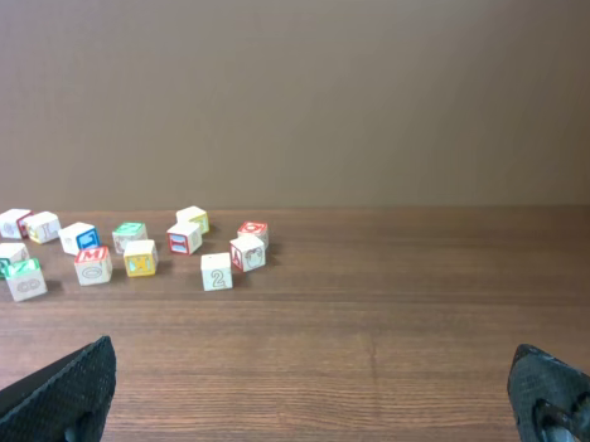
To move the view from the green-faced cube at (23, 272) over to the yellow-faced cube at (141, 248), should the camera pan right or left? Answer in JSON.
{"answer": "right"}
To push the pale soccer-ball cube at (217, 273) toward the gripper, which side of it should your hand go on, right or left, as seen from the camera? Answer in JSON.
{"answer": "left"}
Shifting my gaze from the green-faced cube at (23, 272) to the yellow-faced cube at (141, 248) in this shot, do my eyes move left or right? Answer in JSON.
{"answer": "right"}
